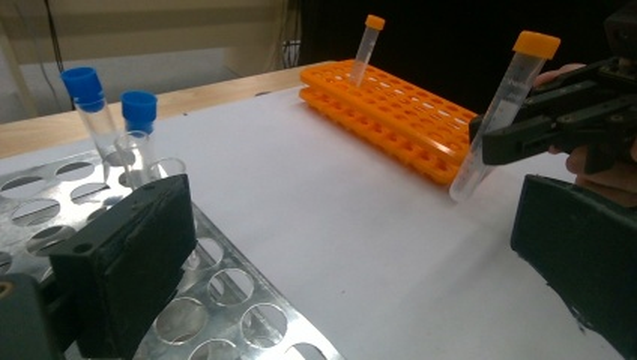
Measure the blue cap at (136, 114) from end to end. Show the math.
Physical span ≈ 2.0 cm
Edge pixels: (135, 130), (139, 91)
Span in the image = √((139 - 135)² + (130 - 91)²) = 39 px
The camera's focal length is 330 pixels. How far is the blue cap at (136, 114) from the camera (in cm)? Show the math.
Depth = focal length · physical span / span in the image = 330 · 2.0 / 39 = 16.9 cm
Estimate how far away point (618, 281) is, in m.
0.063
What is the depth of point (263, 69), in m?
1.903
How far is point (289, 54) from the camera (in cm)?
182.0
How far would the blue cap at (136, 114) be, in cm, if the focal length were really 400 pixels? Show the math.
Depth = focal length · physical span / span in the image = 400 · 2.0 / 39 = 20.5 cm
